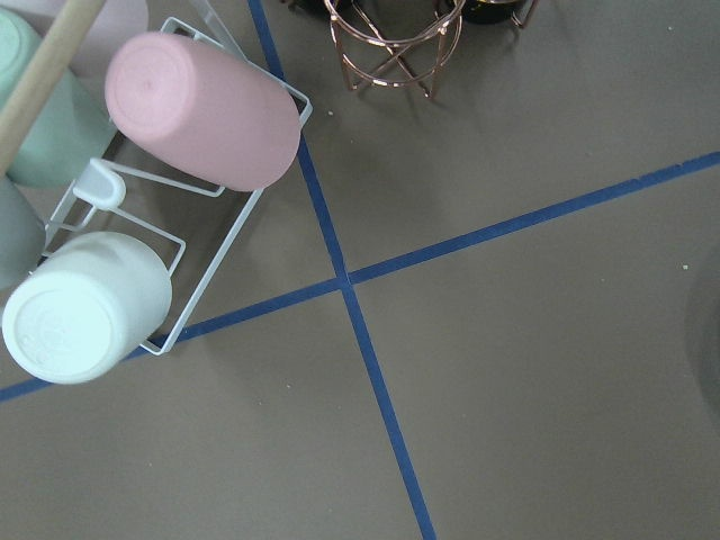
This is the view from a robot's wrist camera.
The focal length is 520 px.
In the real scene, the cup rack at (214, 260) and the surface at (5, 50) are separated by eight inches, point to point.
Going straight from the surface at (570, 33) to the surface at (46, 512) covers twenty-two inches.
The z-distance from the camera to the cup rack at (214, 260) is sixteen inches.
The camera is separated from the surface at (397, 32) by sixteen inches.
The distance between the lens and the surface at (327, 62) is sixteen inches.
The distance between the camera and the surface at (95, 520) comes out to sixteen inches.
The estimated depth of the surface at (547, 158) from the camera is fifteen inches.
